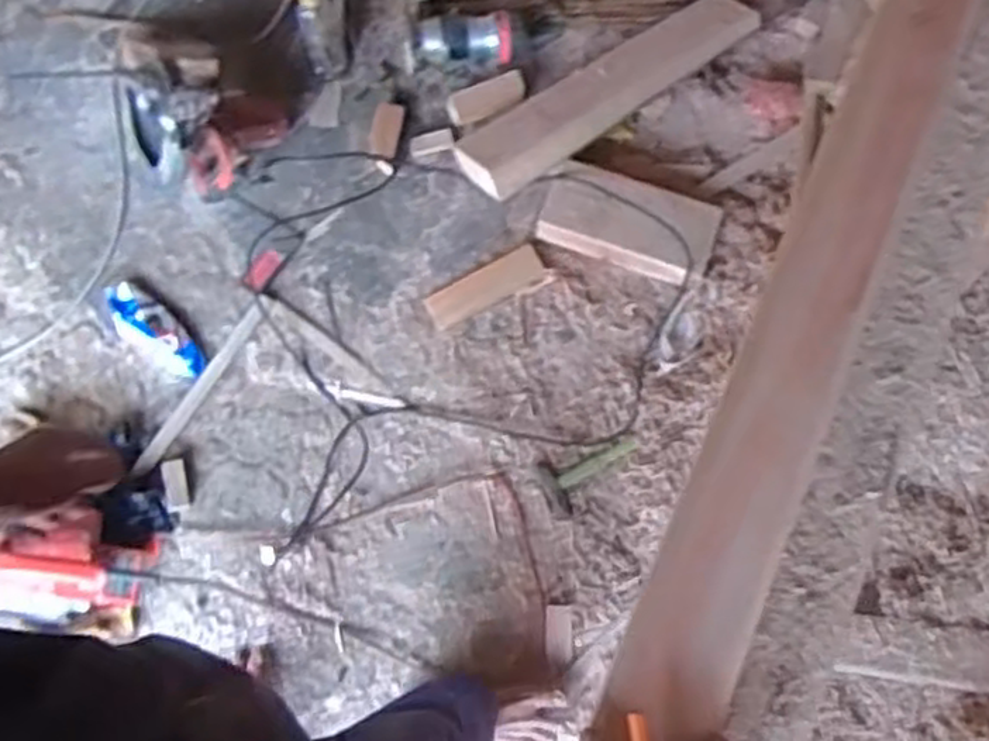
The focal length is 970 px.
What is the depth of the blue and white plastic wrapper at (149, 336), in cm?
147.6
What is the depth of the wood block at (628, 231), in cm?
148.5
